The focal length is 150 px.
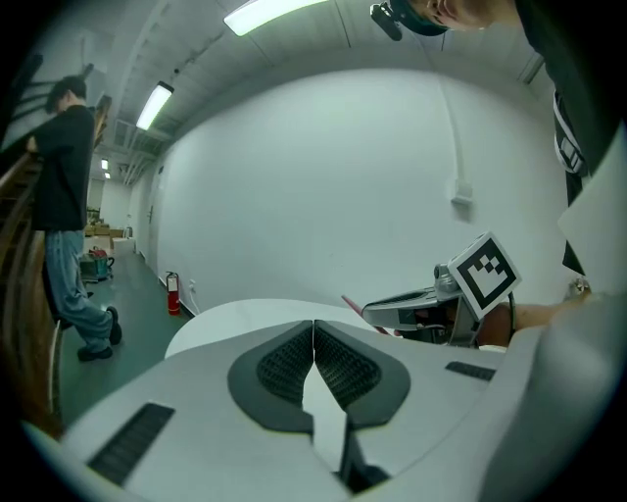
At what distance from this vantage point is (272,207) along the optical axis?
806 mm

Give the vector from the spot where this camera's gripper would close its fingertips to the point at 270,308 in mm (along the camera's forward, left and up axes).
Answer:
(421, 165, -181)

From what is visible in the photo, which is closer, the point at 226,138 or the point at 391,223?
the point at 391,223

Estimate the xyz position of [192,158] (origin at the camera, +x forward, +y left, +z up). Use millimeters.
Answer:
(1259, 1351, 1000)

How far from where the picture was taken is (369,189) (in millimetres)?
617

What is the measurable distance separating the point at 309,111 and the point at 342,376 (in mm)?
1123

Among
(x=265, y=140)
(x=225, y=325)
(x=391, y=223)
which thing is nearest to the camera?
(x=225, y=325)

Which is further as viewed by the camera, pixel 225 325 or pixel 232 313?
pixel 232 313

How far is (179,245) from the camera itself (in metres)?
1.29

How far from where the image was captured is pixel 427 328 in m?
0.14

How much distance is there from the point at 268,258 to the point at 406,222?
0.71m

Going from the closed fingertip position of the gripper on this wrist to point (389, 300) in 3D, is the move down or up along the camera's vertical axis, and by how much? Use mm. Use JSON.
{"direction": "down", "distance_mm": 30}

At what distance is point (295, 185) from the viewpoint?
752 mm

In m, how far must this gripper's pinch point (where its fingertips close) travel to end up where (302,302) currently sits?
0.56

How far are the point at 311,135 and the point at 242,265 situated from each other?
0.88 metres

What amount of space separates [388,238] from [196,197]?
5.177 feet

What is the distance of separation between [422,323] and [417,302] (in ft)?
0.08

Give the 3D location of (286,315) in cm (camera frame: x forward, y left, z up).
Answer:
(50.2, 9.2, -24.6)

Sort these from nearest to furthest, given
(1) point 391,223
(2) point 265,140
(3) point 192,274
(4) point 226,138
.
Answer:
(1) point 391,223 < (2) point 265,140 < (4) point 226,138 < (3) point 192,274

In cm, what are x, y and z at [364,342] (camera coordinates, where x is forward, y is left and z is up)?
(7.1, -2.9, -5.3)

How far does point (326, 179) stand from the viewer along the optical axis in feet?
2.26

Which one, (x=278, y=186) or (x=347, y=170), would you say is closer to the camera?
(x=347, y=170)

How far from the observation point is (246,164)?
900 millimetres

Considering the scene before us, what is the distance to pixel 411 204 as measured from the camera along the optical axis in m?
0.55

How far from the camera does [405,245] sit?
565 millimetres

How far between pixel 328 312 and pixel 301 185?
620 mm

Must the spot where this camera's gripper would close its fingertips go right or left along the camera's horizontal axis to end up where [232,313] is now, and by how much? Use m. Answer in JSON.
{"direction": "left", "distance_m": 0.274}
